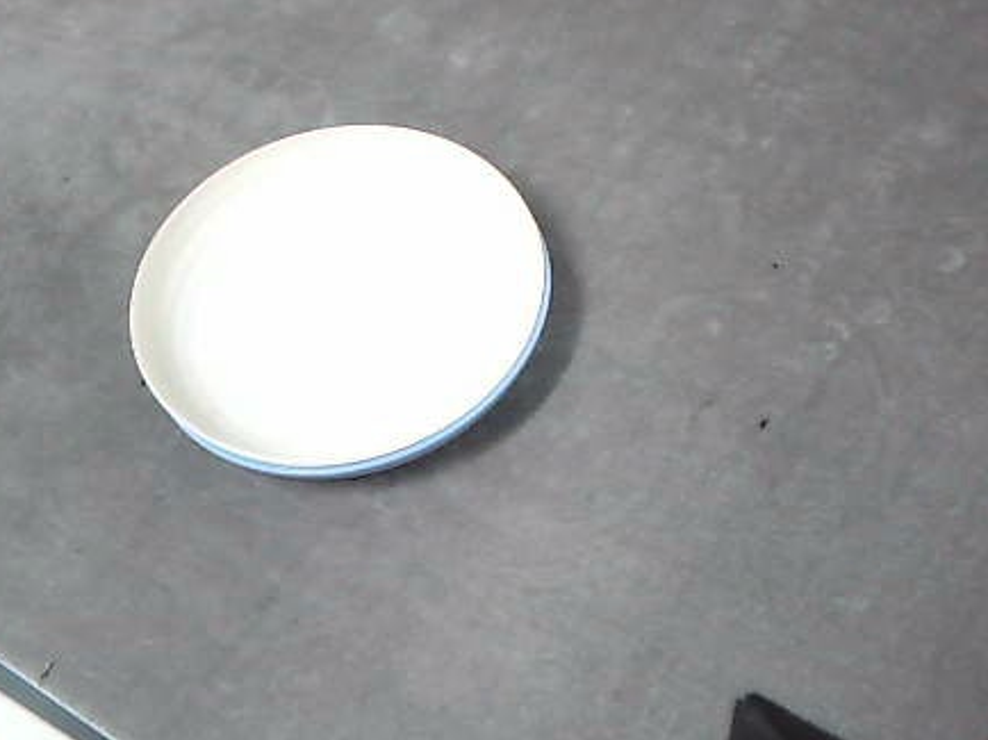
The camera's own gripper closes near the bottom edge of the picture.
gripper axis vs the white plate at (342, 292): inside 50 millimeters? Write 1 for yes and 0 for no.
1

